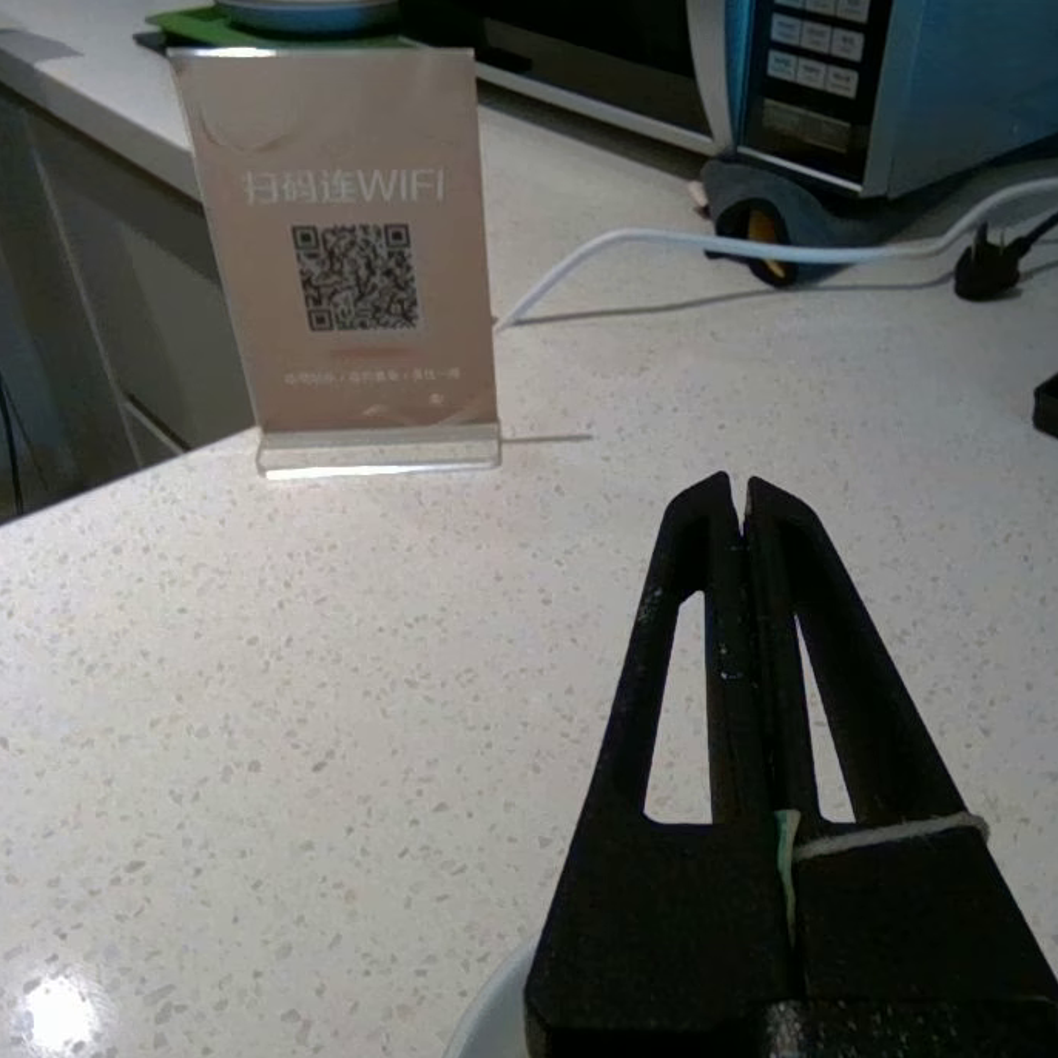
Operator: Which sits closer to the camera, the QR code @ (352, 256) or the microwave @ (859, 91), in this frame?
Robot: the QR code
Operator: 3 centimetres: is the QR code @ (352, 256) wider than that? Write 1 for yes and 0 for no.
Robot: 1
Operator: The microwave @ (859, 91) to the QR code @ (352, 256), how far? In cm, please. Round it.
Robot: 33 centimetres
